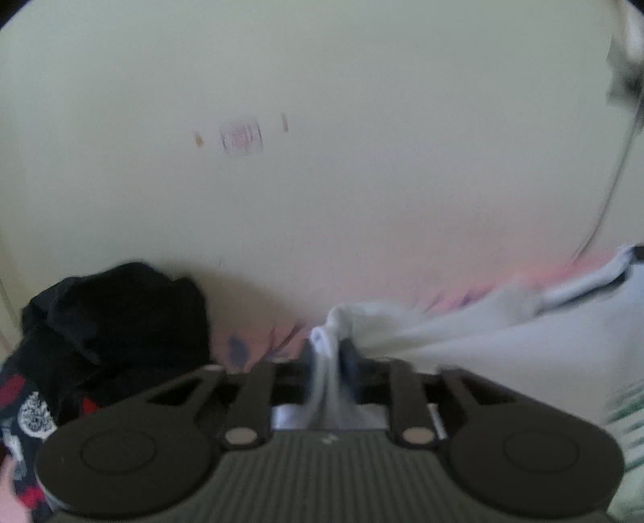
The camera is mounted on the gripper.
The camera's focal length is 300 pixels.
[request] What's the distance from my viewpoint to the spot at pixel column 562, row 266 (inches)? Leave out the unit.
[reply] 11.2
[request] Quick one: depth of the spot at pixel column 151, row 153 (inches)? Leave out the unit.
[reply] 9.2
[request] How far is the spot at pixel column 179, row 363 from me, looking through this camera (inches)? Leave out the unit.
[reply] 9.3
